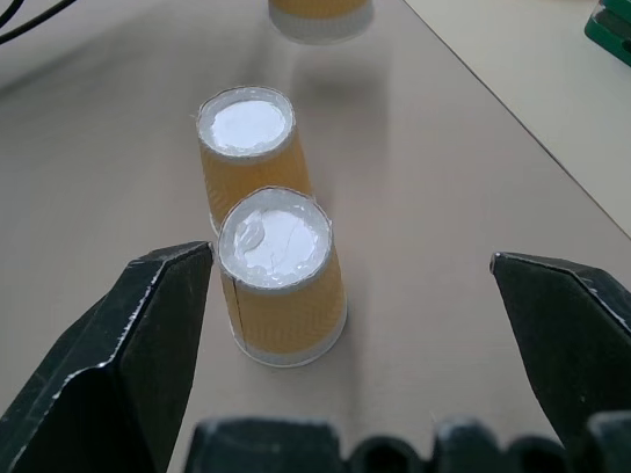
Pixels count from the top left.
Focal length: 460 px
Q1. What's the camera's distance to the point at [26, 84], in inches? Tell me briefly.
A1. Measured from the camera, the point at [26, 84] is 14.5 inches away.

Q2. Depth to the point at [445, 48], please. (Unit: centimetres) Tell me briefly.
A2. The camera is separated from the point at [445, 48] by 40.0 centimetres.

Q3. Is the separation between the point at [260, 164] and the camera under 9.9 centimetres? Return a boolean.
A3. false

